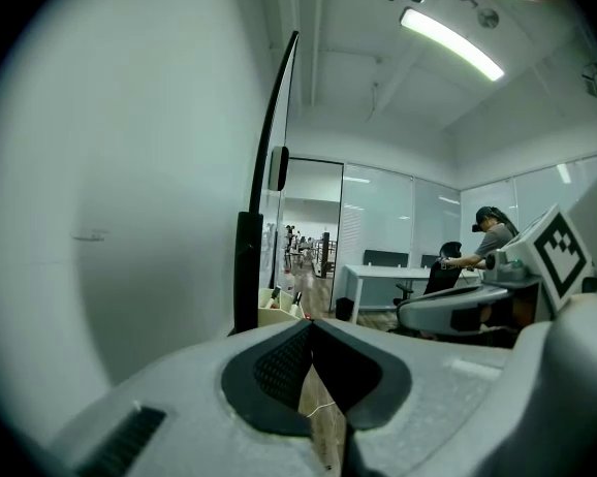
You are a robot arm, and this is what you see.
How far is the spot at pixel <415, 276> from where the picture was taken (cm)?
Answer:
I'd say 179.6 centimetres.
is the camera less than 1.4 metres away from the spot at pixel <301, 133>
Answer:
no
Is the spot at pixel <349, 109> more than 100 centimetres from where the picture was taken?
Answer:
yes
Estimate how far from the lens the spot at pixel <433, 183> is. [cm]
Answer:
Approximately 219.1 centimetres.
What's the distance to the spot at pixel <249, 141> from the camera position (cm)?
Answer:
Approximately 148.0 centimetres.
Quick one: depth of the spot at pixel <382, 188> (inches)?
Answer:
Depth: 89.2 inches.
